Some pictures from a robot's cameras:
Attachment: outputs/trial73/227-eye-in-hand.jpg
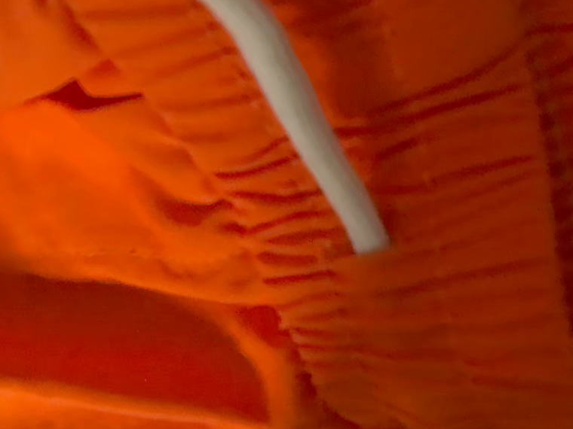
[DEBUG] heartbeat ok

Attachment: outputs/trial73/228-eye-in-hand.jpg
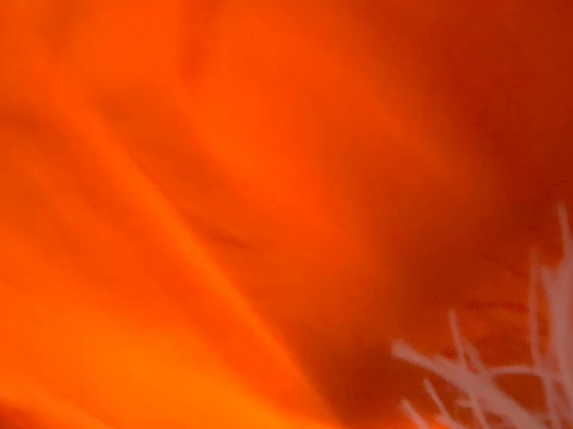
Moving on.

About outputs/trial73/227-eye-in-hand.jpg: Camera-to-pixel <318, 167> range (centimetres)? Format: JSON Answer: {"value_cm": 6.9}
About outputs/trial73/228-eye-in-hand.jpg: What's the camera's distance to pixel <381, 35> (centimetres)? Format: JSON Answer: {"value_cm": 7.1}
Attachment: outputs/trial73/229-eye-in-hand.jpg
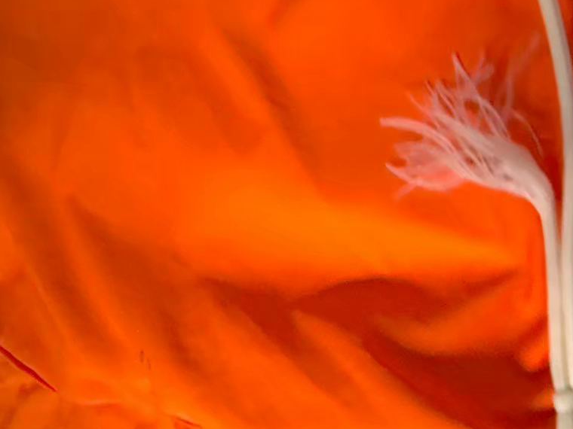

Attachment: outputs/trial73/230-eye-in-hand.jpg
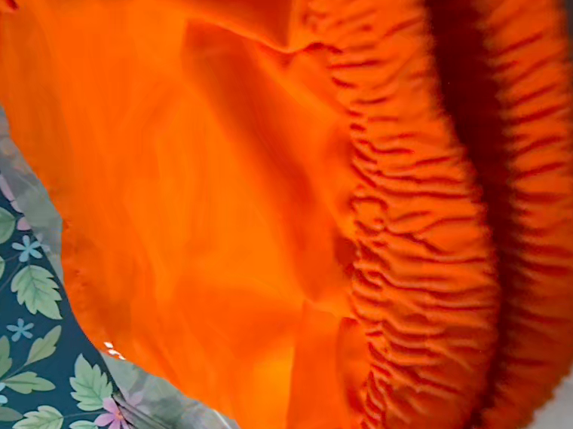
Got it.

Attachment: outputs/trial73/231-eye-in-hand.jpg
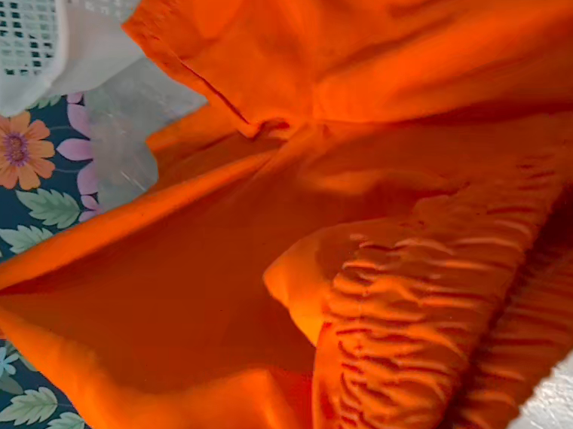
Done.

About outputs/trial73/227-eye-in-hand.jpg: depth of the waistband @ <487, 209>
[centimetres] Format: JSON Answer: {"value_cm": 6.2}
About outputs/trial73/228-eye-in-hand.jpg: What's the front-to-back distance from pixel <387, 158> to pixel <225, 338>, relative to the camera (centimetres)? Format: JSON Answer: {"value_cm": 3.5}
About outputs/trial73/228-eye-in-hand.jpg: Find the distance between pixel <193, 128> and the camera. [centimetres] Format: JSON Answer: {"value_cm": 9.6}
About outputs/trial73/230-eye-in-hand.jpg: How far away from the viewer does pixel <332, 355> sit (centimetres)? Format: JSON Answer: {"value_cm": 15.5}
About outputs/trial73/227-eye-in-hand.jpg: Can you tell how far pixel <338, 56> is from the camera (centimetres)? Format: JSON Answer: {"value_cm": 6.5}
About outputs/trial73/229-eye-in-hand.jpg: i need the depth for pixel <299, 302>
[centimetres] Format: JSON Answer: {"value_cm": 20.8}
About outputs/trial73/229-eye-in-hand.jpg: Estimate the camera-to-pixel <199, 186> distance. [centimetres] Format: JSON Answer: {"value_cm": 24.7}
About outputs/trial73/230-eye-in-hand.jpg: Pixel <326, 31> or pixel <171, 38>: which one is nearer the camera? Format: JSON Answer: {"value": "pixel <326, 31>"}
